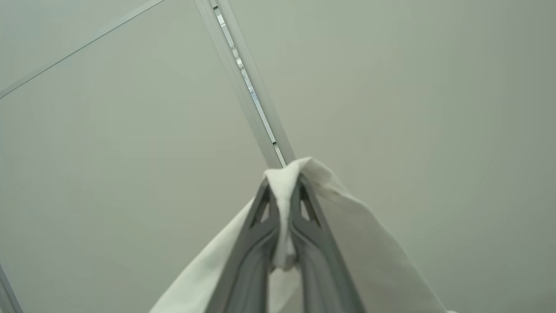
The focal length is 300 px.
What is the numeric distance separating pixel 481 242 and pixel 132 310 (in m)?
0.84

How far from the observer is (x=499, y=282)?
2.067 ft

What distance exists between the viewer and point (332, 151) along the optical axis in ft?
2.21

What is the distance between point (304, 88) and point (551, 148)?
20.49 inches

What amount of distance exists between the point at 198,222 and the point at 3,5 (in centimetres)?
72.8

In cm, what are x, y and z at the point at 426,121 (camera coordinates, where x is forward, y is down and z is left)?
(63.6, -7.5, -31.5)

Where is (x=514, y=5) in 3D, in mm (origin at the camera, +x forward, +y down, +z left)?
(592, -306, -478)

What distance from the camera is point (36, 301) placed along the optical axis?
0.75 meters

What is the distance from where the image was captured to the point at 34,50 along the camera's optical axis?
70.9cm

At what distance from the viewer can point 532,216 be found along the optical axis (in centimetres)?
61.1

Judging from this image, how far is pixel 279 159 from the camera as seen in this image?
2.246 ft

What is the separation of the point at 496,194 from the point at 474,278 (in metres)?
0.19

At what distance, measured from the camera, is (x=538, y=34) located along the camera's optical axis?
58.6 cm

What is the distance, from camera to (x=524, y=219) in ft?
2.02

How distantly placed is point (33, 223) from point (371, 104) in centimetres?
89.7

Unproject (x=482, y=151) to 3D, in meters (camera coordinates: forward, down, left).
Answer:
(0.621, -0.011, -0.428)

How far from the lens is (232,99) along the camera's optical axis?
69.1cm

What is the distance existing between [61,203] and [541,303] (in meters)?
1.00
